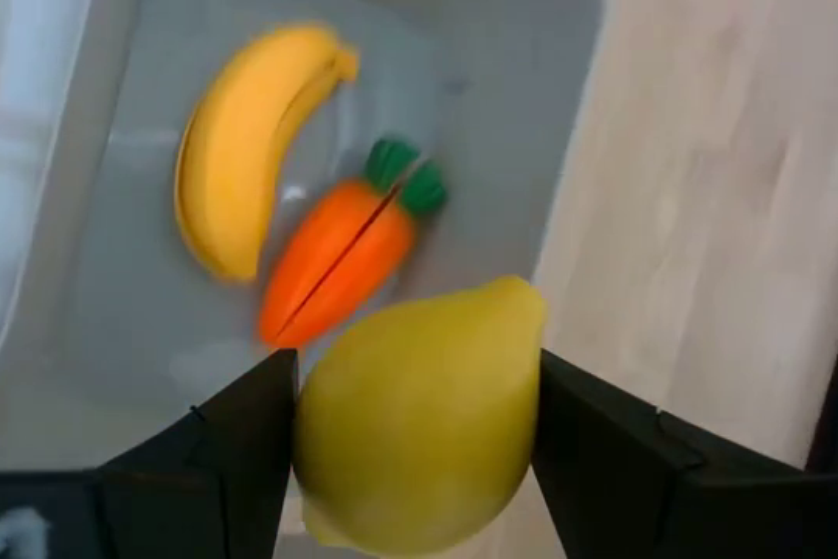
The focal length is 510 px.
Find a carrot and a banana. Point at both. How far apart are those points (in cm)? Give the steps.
Carrot: pixel (349, 246), depth ≈ 17.7 cm
Banana: pixel (281, 76), depth ≈ 16.5 cm
Gap in the image plane ≈ 5.9 cm
Depth gap = 17.7 - 16.5 = 1.2 cm
Straight-line distance = sqrt(gap in the image plane^2 + depth gap^2) = sqrt(5.9^2 + 1.2^2) = 6.0 cm
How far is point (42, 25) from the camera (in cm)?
15.1
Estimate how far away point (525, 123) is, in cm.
19.3
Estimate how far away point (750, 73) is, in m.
0.288
